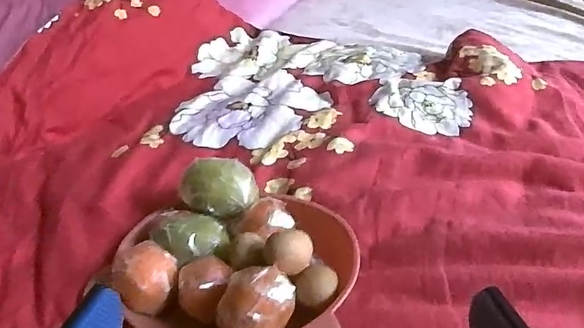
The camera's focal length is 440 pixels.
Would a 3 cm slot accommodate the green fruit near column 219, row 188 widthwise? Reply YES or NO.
NO
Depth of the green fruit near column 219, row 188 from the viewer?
It's about 10.9 in away.
